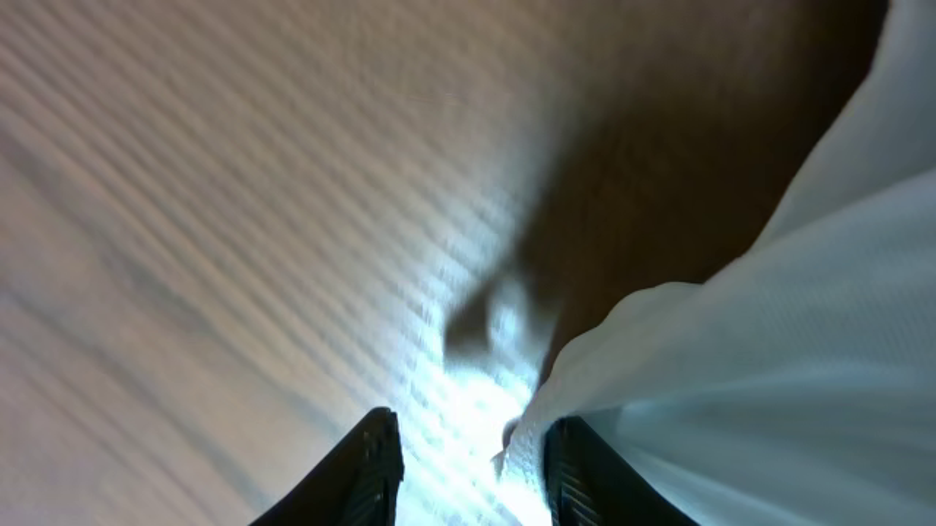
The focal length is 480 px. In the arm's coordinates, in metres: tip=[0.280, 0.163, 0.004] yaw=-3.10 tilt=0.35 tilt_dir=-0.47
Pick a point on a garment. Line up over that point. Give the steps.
Garment: at (749, 379)
Going straight down, the gripper lands at: (488, 389)
Error right in the picture ≈ 0.053 m
Error up in the picture ≈ 0.014 m
Picture right, in the arm's axes = (cos(yaw), sin(yaw)) = (cos(-3.10), sin(-3.10)) = (-0.999, -0.042)
Picture up, in the arm's axes = (-sin(yaw), cos(yaw)) = (0.042, -0.999)
Move = error right × picture right + error up × picture up = 0.053 × (-0.999, -0.042) + 0.014 × (0.042, -0.999) = (-0.052, -0.016) m
Target = tip + move = (0.280, 0.163) + (-0.052, -0.016) = (0.228, 0.147) m
Length of the move = √((-0.052)² + (-0.016)²) = 0.054 m
Lined up before the move (within 0.02 m)? 0.054 ≥ 0.02, so no
